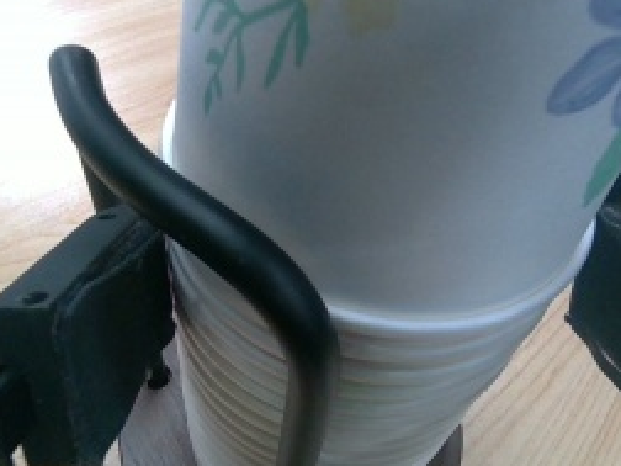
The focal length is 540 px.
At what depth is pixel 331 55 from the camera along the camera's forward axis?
0.046 meters

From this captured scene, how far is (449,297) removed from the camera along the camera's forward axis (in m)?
0.061

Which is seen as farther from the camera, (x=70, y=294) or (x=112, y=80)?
(x=112, y=80)

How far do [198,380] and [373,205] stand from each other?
6.1cm

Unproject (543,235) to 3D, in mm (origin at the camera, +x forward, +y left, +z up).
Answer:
(60, -27, 0)

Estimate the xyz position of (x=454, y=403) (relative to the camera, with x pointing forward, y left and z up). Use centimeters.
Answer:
(8.2, -2.2, -2.6)

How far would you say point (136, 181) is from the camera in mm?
56

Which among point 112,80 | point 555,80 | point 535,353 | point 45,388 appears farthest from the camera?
point 112,80

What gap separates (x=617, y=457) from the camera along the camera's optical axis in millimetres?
177

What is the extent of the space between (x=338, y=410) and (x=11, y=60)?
307 millimetres

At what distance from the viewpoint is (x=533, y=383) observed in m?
0.194

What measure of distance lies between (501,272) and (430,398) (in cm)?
2.5

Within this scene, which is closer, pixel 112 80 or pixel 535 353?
pixel 535 353

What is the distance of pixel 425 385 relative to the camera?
7.3cm

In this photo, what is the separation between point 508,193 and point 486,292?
0.015 m

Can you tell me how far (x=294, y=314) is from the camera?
54 mm

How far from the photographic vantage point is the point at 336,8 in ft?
0.143

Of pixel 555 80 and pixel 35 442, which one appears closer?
pixel 555 80

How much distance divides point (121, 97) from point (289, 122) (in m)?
0.265

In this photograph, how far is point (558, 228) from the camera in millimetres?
60

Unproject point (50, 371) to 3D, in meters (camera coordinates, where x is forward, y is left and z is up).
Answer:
(0.069, 0.033, -0.017)

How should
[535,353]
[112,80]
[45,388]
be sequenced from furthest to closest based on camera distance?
[112,80]
[535,353]
[45,388]

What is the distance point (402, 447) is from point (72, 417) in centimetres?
5.2
